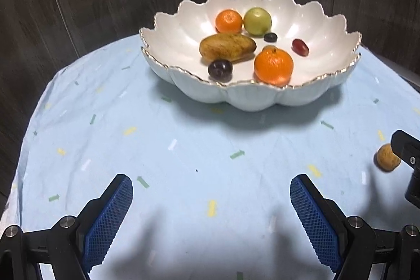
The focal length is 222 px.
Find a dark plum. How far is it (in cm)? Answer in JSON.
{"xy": [219, 70], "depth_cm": 25.8}
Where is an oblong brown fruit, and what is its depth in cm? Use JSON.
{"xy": [227, 47], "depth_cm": 27.5}
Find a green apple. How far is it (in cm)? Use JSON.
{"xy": [257, 21], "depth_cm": 32.6}
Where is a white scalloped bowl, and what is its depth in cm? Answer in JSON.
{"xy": [322, 87], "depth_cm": 17.5}
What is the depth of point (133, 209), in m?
0.169
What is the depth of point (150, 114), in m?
0.251
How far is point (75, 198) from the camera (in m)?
0.175
